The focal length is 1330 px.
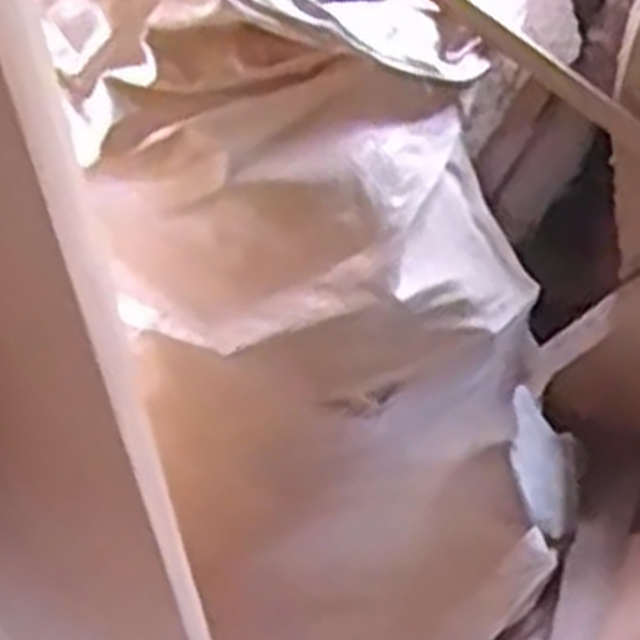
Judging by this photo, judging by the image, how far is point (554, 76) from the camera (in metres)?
1.096

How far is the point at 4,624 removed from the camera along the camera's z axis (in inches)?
41.08

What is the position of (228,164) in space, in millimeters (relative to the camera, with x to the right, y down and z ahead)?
(-68, -117, 1002)

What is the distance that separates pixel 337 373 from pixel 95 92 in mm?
285

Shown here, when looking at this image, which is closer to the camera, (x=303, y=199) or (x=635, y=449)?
(x=303, y=199)

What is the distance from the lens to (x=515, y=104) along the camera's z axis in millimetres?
1320

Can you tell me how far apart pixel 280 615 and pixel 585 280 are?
1.748 feet

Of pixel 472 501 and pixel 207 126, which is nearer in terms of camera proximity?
pixel 207 126

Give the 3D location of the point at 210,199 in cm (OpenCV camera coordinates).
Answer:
(-8.2, -9.1, 100.9)

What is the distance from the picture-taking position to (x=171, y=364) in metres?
1.046

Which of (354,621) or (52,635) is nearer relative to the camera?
(52,635)

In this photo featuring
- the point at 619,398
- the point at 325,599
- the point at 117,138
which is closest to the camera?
the point at 117,138

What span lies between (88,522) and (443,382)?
32.2cm

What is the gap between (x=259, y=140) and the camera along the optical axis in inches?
39.27

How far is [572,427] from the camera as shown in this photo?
4.397 feet

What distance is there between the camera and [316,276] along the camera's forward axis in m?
1.026

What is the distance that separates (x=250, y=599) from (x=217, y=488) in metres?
0.117

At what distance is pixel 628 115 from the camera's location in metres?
1.135

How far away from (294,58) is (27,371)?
30.6cm

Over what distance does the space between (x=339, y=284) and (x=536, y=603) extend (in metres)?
0.501

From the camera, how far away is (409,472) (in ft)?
3.762

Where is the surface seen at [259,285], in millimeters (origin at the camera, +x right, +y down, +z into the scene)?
(-47, -27, 1047)

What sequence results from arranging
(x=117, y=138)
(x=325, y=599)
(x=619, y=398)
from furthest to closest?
(x=619, y=398) → (x=325, y=599) → (x=117, y=138)
